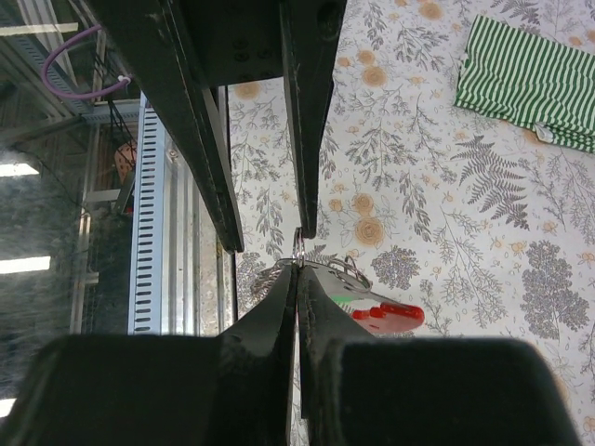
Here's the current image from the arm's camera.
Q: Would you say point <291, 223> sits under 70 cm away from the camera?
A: Yes
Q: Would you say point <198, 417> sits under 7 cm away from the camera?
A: Yes
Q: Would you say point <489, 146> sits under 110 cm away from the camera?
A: Yes
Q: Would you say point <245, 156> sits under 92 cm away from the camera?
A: Yes
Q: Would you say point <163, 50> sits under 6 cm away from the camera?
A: No
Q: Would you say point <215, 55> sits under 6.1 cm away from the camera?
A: No
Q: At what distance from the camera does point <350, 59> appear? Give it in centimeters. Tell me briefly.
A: From the viewpoint of this photo, point <350, 59> is 58.8 cm away.
